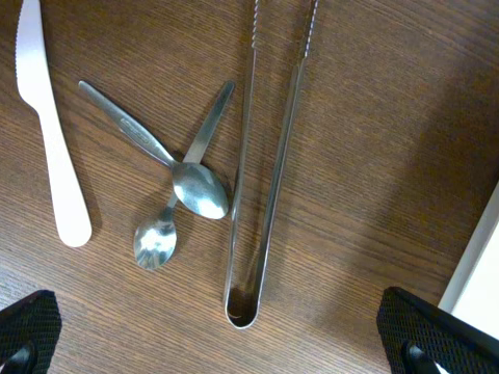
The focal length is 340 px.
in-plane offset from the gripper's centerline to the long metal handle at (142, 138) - left: 52 millimetres; up: 2 millimetres
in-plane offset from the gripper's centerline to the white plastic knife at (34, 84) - left: 125 millimetres; up: 35 millimetres
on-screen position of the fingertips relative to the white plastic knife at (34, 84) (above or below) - below
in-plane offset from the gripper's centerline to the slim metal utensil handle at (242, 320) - right: 15 millimetres; down: 110 millimetres
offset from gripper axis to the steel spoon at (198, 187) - left: 14 millimetres; down: 24 millimetres
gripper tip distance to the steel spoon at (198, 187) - 130 millimetres
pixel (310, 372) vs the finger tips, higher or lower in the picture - lower
